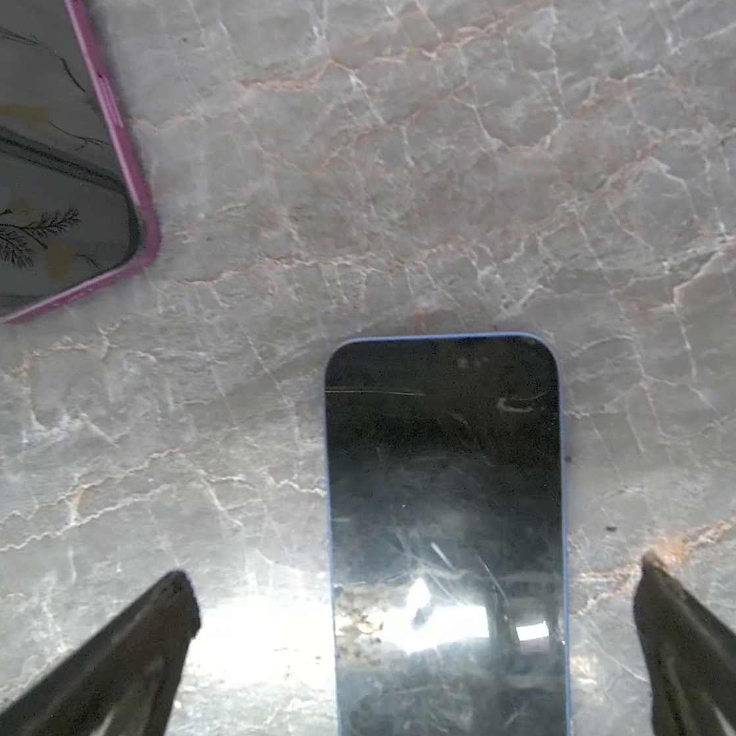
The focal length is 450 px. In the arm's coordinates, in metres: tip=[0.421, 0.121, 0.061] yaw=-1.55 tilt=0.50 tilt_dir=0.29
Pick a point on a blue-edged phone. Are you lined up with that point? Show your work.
Blue-edged phone: at (445, 511)
Where the gripper would land: (425, 523)
Error right in the image ≈ 0.006 m
Error up in the image ≈ 0.003 m
Image right, in the arm's axes = (cos(yaw), sin(yaw)) = (cos(-1.55), sin(-1.55)) = (0.021, -1.000)
Image up, in the arm's axes = (-sin(yaw), cos(yaw)) = (1.000, 0.021)
Move = error right · image right + error up · image up = 0.006 · (0.021, -1.000) + 0.003 · (1.000, 0.021) = (0.003, -0.006) m
Goal = tip + move = (0.421, 0.121) + (0.003, -0.006) = (0.424, 0.115) m
Distance to move = √(0.003² + (-0.006)²) = 0.007 m
Lined up (within 0.02 m)? 0.007 < 0.02, so yes
